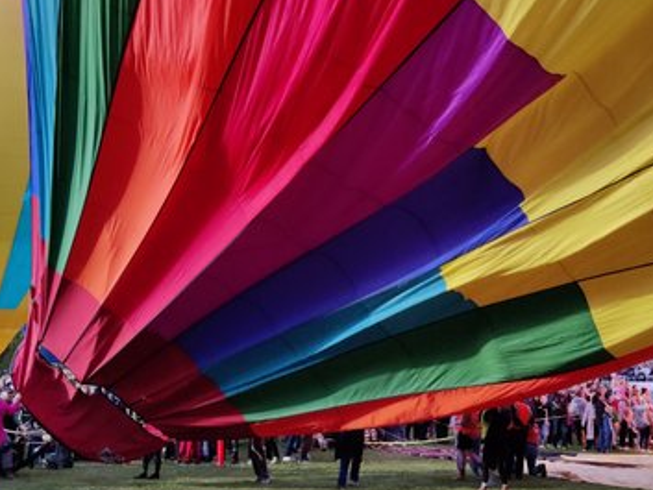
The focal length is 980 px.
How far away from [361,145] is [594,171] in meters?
1.36

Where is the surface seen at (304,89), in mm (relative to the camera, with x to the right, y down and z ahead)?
(-127, -904, 5730)

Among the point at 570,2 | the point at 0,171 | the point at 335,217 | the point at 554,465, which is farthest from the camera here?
the point at 0,171

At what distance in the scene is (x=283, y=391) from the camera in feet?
22.2

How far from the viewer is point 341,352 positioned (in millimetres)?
6436

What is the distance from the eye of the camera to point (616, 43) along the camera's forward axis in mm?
5286

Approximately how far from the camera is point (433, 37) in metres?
5.47

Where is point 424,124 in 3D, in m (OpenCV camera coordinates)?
(0.57, -0.70, 5.66)

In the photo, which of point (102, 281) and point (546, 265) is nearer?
point (546, 265)

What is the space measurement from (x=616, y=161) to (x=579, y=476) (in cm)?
771

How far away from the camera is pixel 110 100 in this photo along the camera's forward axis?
6432 mm

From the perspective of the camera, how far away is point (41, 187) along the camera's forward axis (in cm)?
749

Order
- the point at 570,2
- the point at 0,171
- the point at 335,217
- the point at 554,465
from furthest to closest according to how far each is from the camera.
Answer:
the point at 0,171 > the point at 554,465 > the point at 335,217 > the point at 570,2

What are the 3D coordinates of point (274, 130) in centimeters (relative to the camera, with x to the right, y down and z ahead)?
(-31, -68, 588)

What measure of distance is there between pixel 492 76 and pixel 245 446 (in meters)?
14.7

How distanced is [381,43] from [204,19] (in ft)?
3.54

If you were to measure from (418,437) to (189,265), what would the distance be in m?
16.5

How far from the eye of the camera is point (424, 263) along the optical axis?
237 inches

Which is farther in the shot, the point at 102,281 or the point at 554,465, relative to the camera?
the point at 554,465

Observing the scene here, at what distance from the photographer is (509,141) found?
5.62 m

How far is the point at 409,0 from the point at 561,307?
6.87 ft

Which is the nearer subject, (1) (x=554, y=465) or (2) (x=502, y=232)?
(2) (x=502, y=232)

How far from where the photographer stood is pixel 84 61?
659cm
